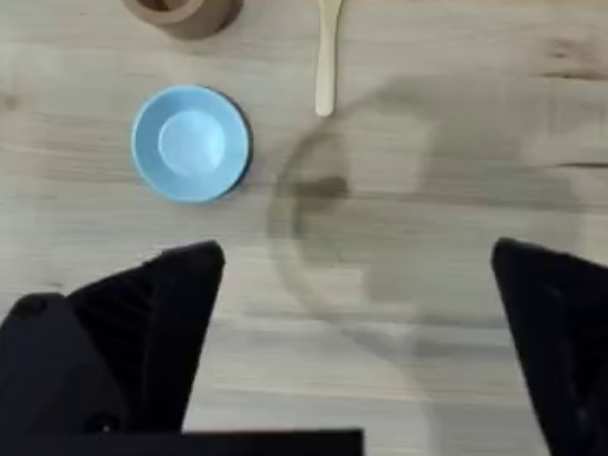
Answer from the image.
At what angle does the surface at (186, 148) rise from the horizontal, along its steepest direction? around 1°
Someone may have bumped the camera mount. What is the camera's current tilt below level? around 80°
